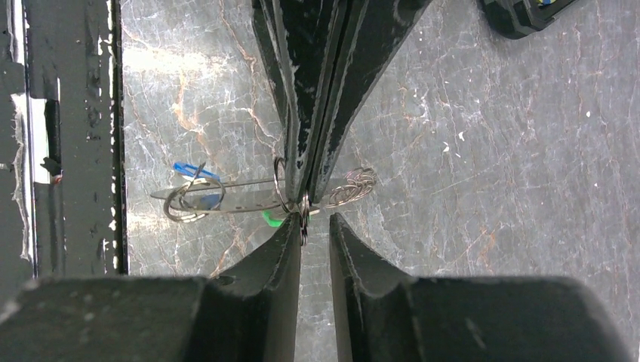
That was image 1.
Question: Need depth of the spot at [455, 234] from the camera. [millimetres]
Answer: 387 mm

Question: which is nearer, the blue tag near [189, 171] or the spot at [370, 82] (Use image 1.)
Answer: The spot at [370, 82]

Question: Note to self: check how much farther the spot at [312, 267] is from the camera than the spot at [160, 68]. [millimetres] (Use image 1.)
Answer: 55 mm

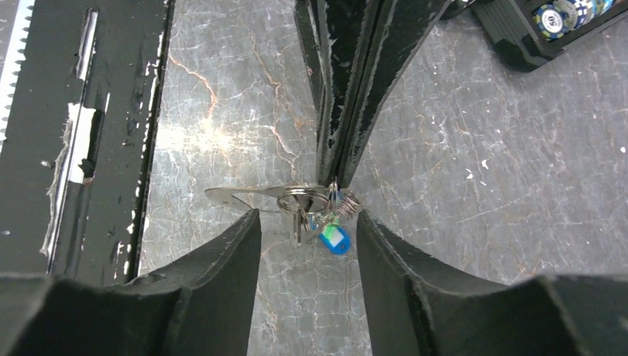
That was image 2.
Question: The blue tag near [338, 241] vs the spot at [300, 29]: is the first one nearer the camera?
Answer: Nope

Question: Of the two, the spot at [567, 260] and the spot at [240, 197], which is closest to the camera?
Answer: The spot at [240, 197]

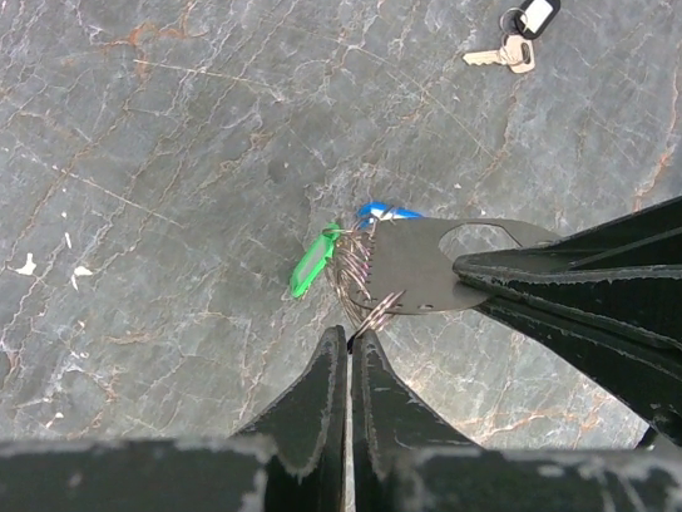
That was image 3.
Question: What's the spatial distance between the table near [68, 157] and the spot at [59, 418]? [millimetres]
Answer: 132 mm

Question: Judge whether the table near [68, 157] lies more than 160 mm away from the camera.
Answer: Yep

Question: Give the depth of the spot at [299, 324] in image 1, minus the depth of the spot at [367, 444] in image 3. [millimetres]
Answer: 268 mm

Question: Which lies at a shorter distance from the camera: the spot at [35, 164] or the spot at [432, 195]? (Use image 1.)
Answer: The spot at [35, 164]

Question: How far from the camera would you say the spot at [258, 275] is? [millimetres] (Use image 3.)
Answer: 303 mm

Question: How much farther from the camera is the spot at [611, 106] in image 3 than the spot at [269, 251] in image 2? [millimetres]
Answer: 67 mm

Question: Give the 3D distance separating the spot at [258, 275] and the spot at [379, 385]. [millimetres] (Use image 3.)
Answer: 209 mm

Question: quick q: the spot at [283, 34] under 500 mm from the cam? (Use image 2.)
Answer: Yep

